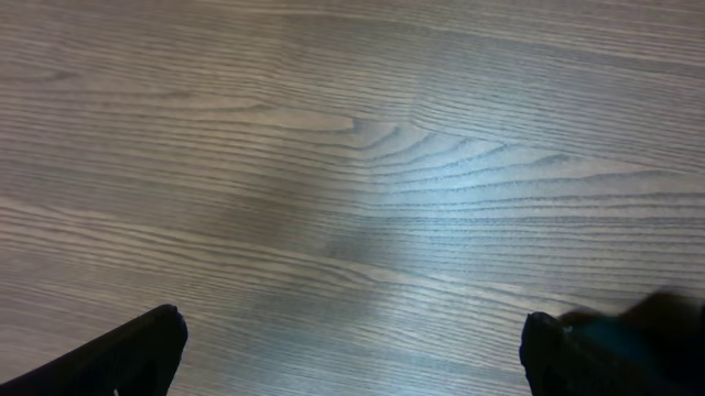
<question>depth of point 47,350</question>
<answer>Roughly 0.316 m</answer>
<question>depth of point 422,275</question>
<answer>Roughly 0.307 m</answer>
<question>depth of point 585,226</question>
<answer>Roughly 0.303 m</answer>
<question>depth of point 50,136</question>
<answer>Roughly 0.320 m</answer>
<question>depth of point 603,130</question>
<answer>Roughly 0.304 m</answer>
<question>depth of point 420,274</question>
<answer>Roughly 0.307 m</answer>
